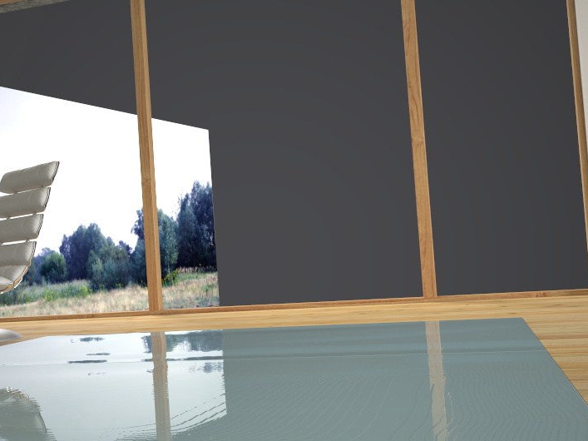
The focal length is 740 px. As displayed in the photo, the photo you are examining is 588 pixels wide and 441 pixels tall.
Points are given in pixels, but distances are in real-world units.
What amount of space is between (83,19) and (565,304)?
3782 mm

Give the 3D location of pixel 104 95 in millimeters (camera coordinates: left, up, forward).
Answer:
(1370, 904, 5266)

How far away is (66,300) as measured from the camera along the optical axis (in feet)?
17.3

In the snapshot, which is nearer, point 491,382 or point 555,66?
point 491,382

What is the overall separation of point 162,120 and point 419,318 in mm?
2468

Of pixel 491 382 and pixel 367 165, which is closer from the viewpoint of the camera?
pixel 491 382

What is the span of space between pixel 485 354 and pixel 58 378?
133 cm

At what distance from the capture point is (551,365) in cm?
200

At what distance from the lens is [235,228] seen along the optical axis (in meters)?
5.00

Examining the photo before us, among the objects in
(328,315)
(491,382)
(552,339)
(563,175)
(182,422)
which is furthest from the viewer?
(563,175)

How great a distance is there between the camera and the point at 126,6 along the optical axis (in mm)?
5248

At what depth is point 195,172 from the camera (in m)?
5.08

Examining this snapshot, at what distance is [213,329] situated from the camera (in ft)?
12.0

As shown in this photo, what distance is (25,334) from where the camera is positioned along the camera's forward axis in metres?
4.08

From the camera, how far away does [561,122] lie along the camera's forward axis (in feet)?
15.0

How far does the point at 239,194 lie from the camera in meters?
5.01

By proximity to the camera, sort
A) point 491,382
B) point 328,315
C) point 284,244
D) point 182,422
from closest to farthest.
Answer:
point 182,422 < point 491,382 < point 328,315 < point 284,244

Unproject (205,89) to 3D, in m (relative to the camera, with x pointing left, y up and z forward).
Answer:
(0.61, 0.91, 5.09)

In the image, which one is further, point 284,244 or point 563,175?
point 284,244

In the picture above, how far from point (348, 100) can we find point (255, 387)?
321 cm

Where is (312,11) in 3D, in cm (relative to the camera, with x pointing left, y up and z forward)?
(-12, 139, 494)

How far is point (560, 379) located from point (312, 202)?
125 inches

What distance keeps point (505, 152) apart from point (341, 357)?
8.68ft
